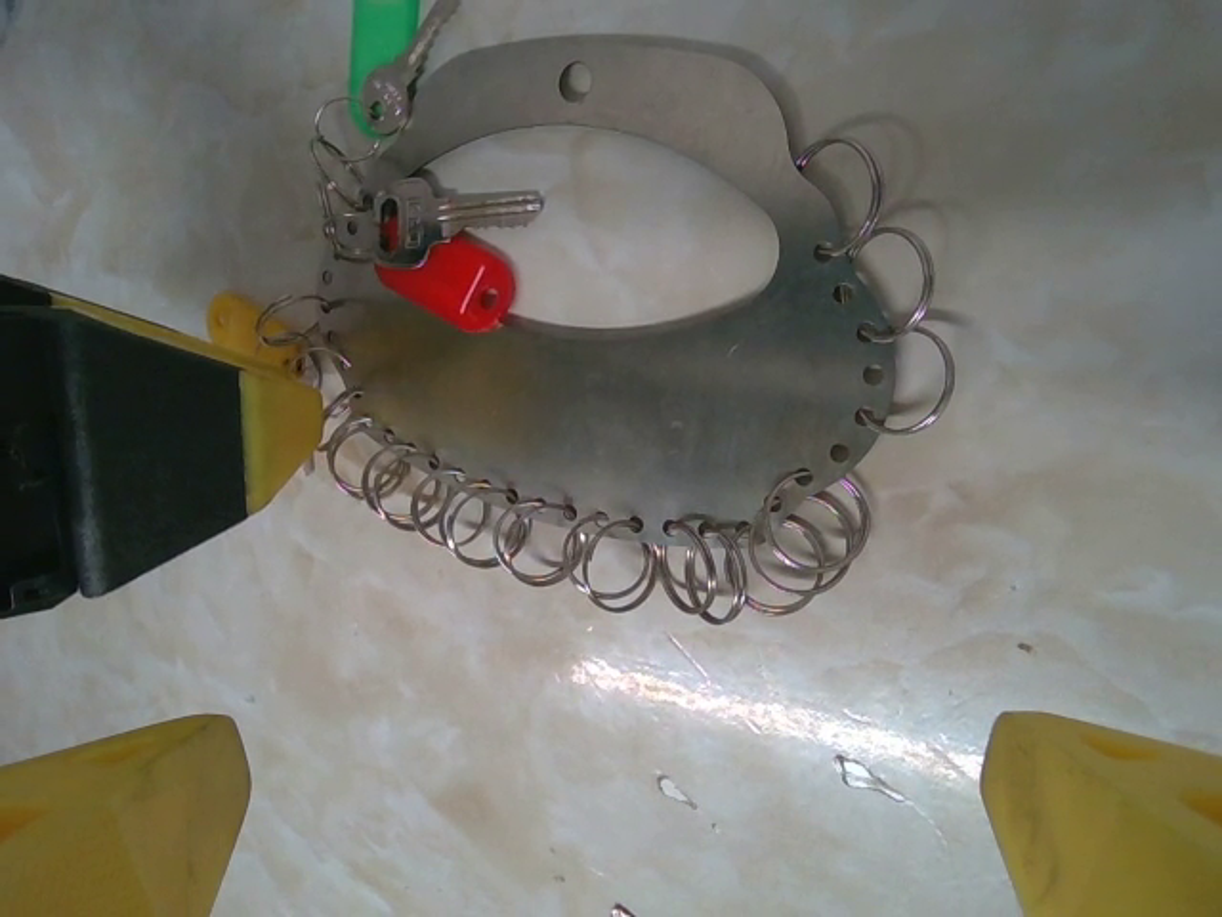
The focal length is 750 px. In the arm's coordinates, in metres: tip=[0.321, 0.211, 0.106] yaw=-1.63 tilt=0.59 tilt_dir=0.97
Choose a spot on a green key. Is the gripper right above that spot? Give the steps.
Green key: pixel (382, 39)
Going straight down, the gripper lands at: (815, 561)
Error right in the picture ≈ -0.122 m
Error up in the picture ≈ 0.134 m
Picture right, in the arm's axes = (cos(yaw), sin(yaw)) = (cos(-1.63), sin(-1.63)) = (-0.059, -0.998)
Picture up, in the arm's axes = (-sin(yaw), cos(yaw)) = (0.998, -0.059)
Move = error right * picture right + error up * picture up = -0.122 * (-0.059, -0.998) + 0.134 * (0.998, -0.059) = (0.141, 0.114) m
Target = tip + move = (0.321, 0.211) + (0.141, 0.114) = (0.462, 0.325) m
Distance to move = sqrt(0.141^2 + 0.114^2) = 0.181 m
Lined up (within 0.02 m)? 0.181 >= 0.02, so no
